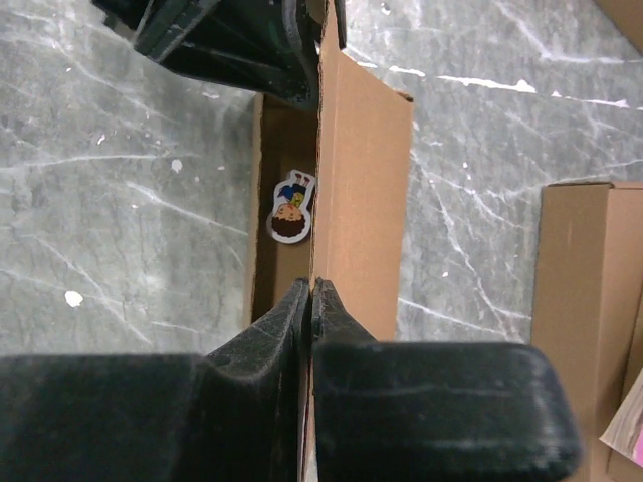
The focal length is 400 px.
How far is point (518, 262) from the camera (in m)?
0.356
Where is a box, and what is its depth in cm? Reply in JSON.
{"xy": [590, 246], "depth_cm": 31.4}
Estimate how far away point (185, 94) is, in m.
0.260
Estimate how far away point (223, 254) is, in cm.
27.5
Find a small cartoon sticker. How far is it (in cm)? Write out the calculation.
Pixel: (288, 225)
Edge pixels: (287, 243), (294, 169)
Apparent span = sqrt((294 - 287)**2 + (243 - 169)**2) = 74 px
Real span ~ 5.1 cm
Distance = focal length * real span / apparent span = 400 * 5.1 / 74 = 27.6 cm
